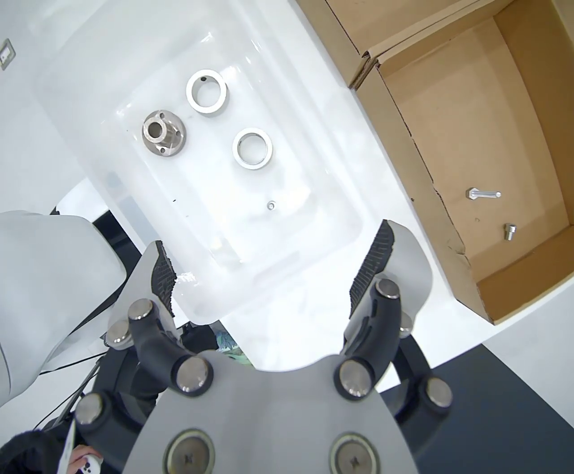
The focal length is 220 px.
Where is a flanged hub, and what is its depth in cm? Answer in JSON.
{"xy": [164, 133], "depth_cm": 25.3}
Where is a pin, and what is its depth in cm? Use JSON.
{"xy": [484, 194], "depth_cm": 25.4}
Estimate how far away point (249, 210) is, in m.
0.291
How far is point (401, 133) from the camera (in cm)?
21.0
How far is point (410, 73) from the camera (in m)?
0.240
